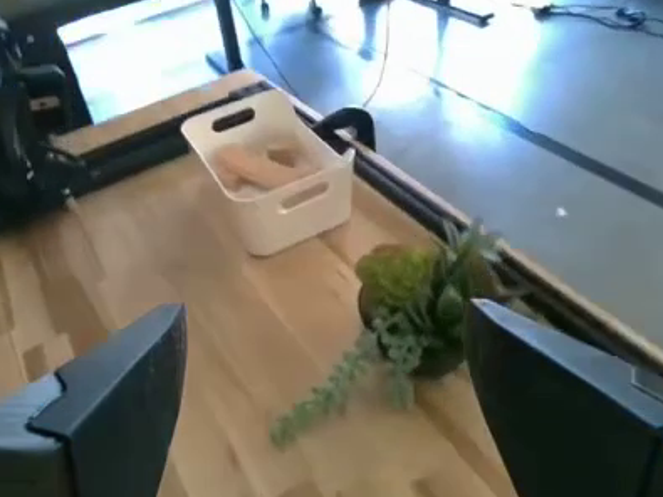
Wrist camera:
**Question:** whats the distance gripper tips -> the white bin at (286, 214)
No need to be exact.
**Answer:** Estimated at 43 cm.

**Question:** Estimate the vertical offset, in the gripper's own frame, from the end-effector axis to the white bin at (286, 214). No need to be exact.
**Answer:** Move the gripper 12 cm down.

